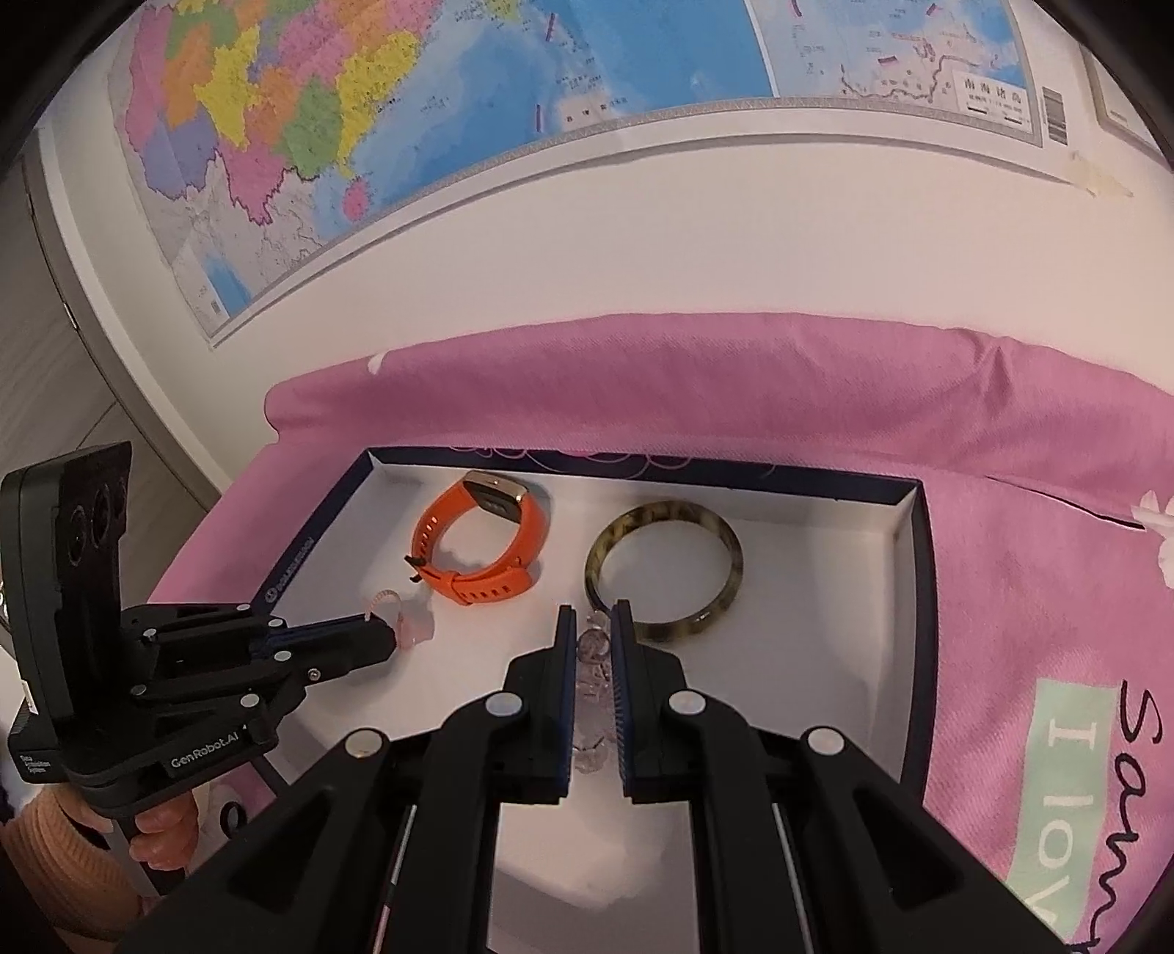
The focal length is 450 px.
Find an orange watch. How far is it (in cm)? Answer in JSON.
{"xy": [507, 577], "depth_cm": 17.8}
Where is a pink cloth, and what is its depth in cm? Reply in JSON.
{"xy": [637, 392], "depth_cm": 25.5}
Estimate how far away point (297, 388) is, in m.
0.425
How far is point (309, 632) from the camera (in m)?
0.147
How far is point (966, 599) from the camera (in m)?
0.121
